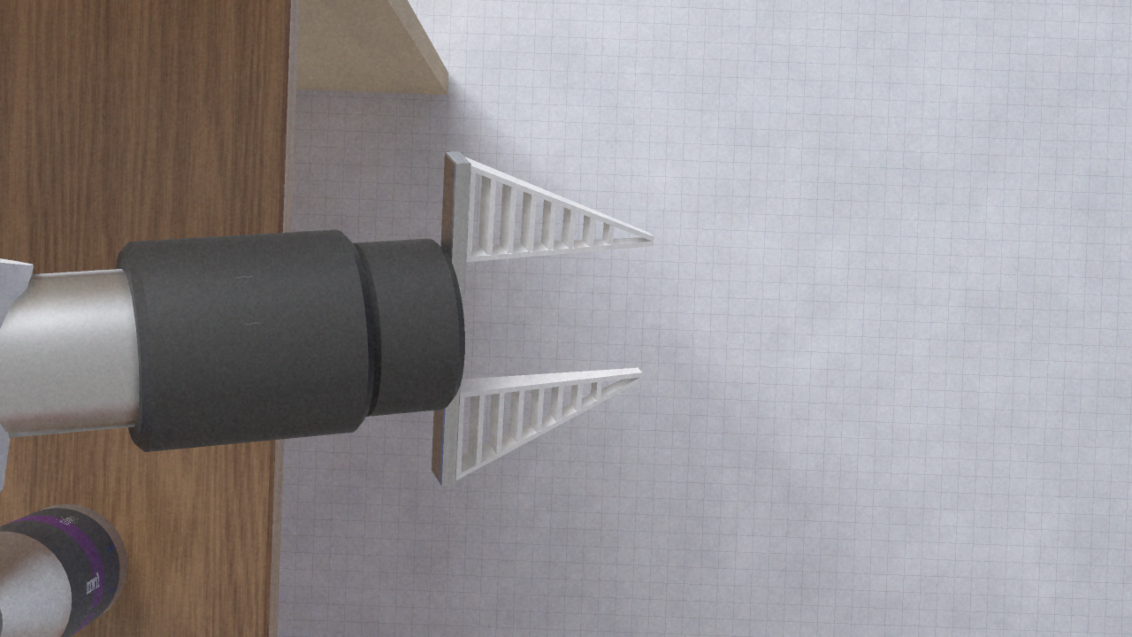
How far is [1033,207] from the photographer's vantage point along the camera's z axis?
172.5cm

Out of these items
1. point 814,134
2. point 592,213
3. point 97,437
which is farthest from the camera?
point 814,134

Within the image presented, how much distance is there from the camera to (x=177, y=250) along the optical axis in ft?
2.10

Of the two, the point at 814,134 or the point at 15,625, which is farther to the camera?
the point at 814,134

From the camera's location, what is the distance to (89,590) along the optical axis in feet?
2.55

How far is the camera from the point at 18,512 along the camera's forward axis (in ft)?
2.77

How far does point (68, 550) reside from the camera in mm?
767

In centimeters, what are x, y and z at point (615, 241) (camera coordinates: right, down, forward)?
(1.8, -2.8, 70.0)

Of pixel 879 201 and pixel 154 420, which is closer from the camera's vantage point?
pixel 154 420

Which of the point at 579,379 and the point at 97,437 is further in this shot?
the point at 97,437

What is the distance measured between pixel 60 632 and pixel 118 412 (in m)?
0.15

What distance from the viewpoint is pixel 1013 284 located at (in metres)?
1.73

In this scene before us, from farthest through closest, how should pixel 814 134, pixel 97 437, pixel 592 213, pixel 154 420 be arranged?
pixel 814 134
pixel 97 437
pixel 592 213
pixel 154 420

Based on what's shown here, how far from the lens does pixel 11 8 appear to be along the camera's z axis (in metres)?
0.84

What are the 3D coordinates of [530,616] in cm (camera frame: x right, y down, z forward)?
(-3.2, 26.7, 173.1)

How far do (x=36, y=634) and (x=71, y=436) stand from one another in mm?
139

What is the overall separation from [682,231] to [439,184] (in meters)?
0.22

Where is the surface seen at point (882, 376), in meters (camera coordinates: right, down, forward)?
(0.283, 0.052, 1.727)

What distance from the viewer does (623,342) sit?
1.73 m

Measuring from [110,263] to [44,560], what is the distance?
159mm

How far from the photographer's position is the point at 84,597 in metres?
0.77

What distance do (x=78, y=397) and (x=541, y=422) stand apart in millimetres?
174

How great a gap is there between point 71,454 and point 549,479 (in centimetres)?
91.3
